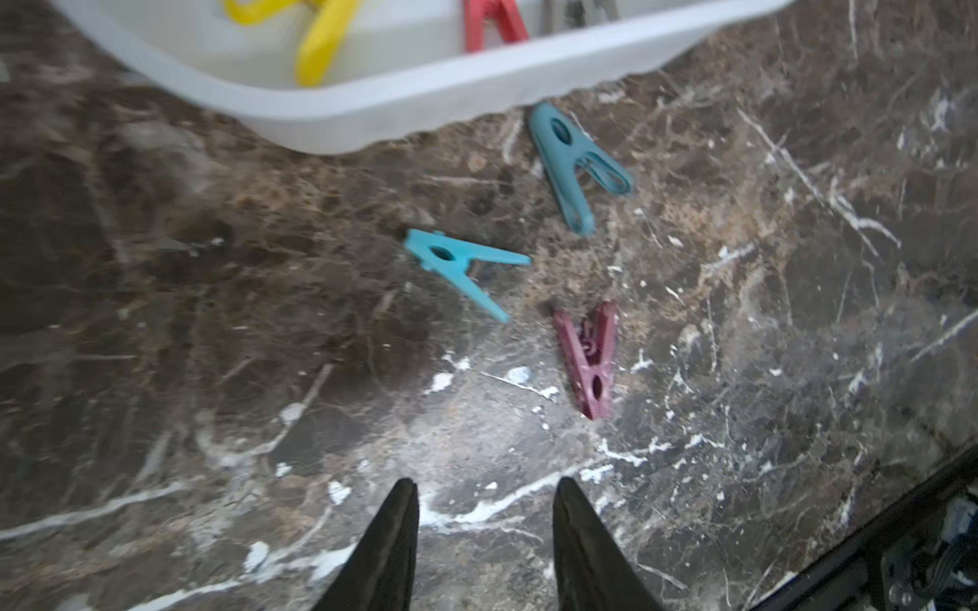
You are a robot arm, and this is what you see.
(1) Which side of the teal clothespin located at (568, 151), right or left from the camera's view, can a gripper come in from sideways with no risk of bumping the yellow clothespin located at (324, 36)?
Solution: right
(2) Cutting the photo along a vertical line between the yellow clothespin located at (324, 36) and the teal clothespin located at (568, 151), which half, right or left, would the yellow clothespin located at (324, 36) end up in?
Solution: left
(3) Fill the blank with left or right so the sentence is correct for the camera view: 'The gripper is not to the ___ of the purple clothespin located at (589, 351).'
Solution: right
